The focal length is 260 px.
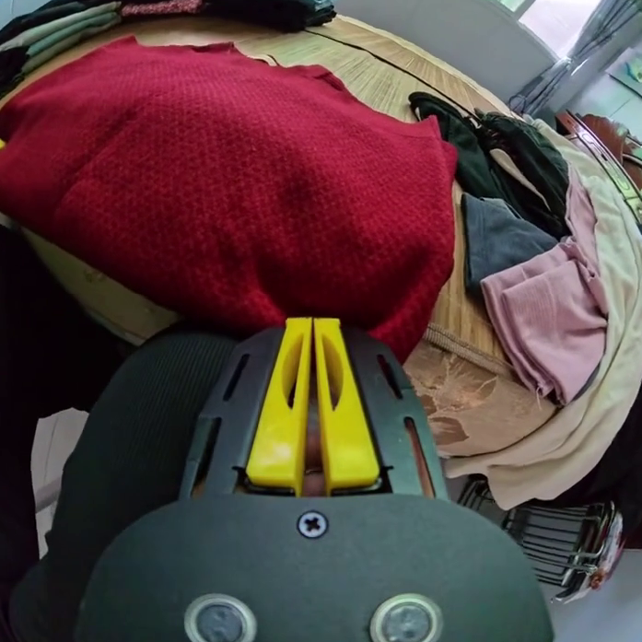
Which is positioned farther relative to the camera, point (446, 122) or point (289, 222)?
point (446, 122)

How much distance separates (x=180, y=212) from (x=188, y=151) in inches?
2.06

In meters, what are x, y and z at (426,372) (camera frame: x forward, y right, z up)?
(0.215, 0.094, -0.045)

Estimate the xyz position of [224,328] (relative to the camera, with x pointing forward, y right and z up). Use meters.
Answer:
(0.150, -0.059, -0.004)

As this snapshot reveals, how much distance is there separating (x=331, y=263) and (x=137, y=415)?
144 mm

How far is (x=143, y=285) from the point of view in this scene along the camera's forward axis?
0.464 feet

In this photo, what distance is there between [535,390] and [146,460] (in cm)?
31.4

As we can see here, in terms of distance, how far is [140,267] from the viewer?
136 mm

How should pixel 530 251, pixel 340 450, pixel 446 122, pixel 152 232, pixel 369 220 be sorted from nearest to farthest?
pixel 340 450
pixel 152 232
pixel 369 220
pixel 530 251
pixel 446 122

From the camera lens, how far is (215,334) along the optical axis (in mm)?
146

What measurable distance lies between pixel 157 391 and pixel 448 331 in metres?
0.218

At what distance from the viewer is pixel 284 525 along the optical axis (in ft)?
0.140

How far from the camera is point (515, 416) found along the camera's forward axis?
0.243 metres

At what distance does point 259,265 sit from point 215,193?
58mm

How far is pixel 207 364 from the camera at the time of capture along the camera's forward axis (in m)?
0.131

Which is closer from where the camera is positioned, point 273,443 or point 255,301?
point 273,443

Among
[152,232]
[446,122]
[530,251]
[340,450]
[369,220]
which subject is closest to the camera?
[340,450]

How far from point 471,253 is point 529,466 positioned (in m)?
0.346

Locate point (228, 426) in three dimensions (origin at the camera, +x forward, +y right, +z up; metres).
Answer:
(0.068, -0.027, -0.031)

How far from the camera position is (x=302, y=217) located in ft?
0.532

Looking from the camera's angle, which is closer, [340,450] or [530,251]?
[340,450]

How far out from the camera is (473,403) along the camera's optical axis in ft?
0.764

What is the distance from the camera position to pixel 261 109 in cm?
17.3
